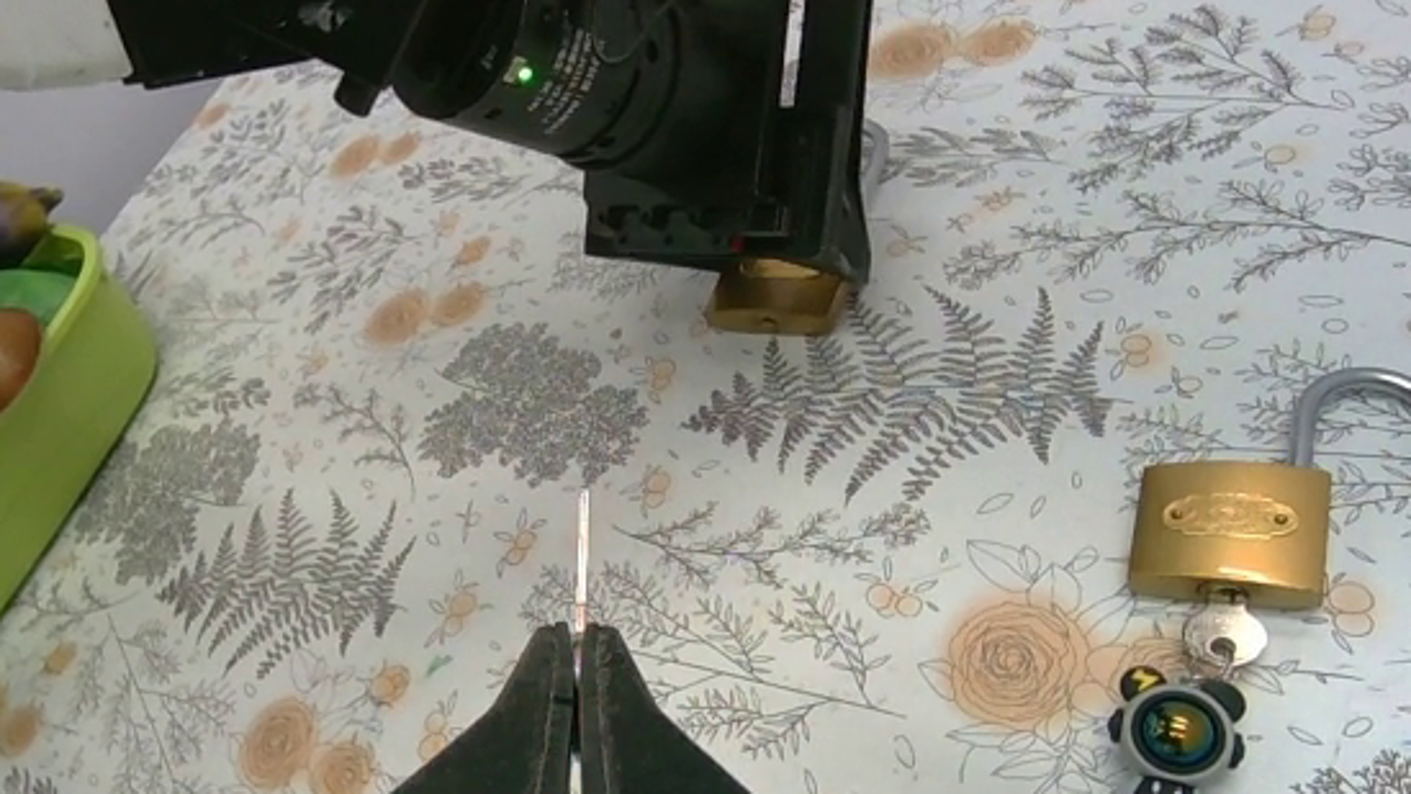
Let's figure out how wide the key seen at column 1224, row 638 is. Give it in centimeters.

Roughly 2.0 cm.

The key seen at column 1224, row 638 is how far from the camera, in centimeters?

Roughly 27.7 cm from the viewpoint.

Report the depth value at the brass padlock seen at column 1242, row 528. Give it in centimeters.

Estimated at 28.2 cm.

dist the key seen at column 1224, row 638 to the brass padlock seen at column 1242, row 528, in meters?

Just about 0.032 m.

